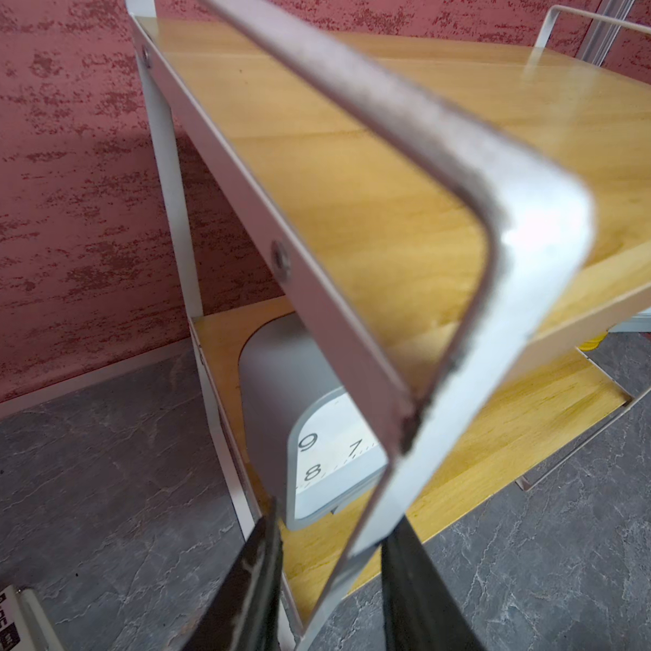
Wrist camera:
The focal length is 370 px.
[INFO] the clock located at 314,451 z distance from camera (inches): 5.9
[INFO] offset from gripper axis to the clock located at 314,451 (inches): 0.3 left and 0.9 down
